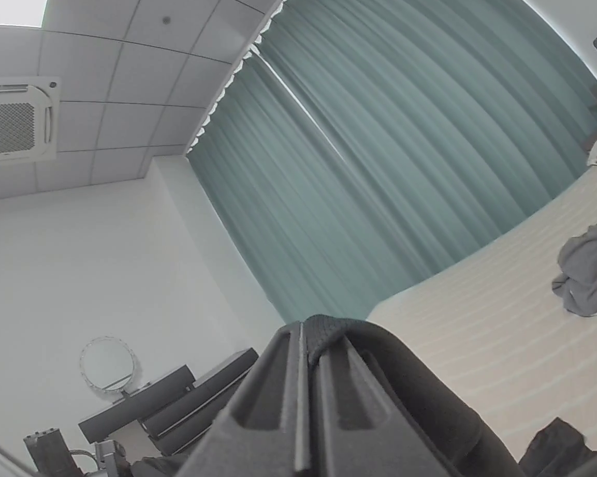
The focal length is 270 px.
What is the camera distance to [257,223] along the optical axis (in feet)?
9.07

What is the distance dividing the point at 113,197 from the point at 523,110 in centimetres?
386.4

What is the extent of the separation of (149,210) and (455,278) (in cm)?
311.0

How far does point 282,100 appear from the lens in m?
2.16

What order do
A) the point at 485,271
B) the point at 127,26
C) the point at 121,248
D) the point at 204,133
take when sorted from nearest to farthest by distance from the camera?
the point at 485,271
the point at 127,26
the point at 121,248
the point at 204,133

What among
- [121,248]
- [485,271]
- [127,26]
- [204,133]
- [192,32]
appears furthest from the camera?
[204,133]

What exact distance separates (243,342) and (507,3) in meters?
3.54

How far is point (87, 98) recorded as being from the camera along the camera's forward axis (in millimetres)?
1660

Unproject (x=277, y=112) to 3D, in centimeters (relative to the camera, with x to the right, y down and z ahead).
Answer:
(-19.0, -112.4, 222.4)

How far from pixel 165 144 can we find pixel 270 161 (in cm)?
140.5

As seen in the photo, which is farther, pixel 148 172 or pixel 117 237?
pixel 148 172

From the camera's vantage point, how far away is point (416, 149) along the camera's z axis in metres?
1.68

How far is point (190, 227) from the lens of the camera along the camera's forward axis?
282.8 cm

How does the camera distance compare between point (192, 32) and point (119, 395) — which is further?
point (119, 395)

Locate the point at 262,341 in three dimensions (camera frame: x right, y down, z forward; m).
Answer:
(-0.364, 1.054, 2.696)

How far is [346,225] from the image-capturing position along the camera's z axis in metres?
2.18

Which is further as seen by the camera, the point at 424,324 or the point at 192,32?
the point at 192,32

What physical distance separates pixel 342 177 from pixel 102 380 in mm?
2690

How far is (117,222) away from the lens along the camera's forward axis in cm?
264.7

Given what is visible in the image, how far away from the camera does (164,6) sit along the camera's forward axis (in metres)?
1.36

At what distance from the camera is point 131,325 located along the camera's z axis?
2316 mm

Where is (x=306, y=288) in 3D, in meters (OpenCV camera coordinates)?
(0.075, 0.494, 2.640)

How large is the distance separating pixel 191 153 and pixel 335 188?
6.736 feet
